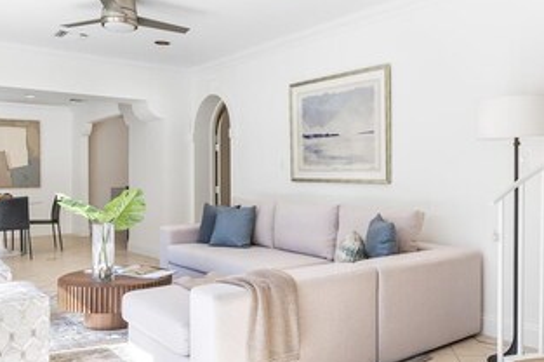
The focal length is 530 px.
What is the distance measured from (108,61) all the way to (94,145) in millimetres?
3822

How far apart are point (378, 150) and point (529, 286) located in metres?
1.65

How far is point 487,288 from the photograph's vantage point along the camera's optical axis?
3.59 m

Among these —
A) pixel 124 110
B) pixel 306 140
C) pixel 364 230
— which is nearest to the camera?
pixel 364 230

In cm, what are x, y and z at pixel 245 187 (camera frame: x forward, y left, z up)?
(617, 29, -7)

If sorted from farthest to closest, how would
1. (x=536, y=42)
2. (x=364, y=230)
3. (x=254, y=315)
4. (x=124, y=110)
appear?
1. (x=124, y=110)
2. (x=364, y=230)
3. (x=536, y=42)
4. (x=254, y=315)

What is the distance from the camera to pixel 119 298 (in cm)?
371

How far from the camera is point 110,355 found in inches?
130

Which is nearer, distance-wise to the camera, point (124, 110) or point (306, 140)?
point (306, 140)

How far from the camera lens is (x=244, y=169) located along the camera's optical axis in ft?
20.3

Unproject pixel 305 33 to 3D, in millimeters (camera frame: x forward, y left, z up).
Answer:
(5204, -336, 1449)

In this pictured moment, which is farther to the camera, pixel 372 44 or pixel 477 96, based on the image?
pixel 372 44

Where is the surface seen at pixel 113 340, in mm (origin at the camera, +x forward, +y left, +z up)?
(3603, 1059, -1075)

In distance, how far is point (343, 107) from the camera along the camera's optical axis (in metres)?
4.81

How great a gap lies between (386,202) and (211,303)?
96.7 inches

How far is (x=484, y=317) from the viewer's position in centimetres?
359

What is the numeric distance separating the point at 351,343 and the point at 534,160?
172cm

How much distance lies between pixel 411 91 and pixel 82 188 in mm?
7263

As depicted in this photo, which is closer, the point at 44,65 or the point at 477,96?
the point at 477,96

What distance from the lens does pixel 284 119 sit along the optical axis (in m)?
5.55

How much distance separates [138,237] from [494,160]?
5371mm

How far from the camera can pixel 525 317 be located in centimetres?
342

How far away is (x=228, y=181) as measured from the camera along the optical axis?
7193mm
